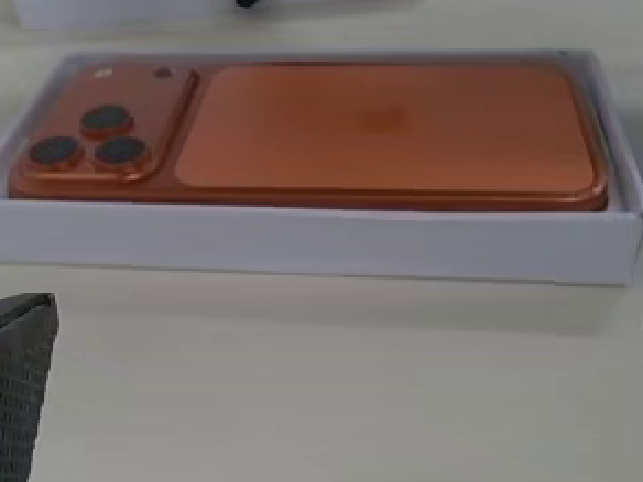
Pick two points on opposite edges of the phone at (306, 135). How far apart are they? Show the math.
Real size ~ 16.0 cm
Edges: (31, 135), (600, 135)
Size in pixels = 600 - 31 = 569 px
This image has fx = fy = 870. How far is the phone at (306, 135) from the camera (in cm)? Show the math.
Distance = focal length * real size / size in pixels = 870 * 16.0 / 569 = 24.5 cm
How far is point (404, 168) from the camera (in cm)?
22.8
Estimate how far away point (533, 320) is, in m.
0.210
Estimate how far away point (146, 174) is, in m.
0.232
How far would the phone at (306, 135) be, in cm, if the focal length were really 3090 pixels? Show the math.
Distance = focal length * real size / size in pixels = 3090 * 16.0 / 569 = 86.9 cm
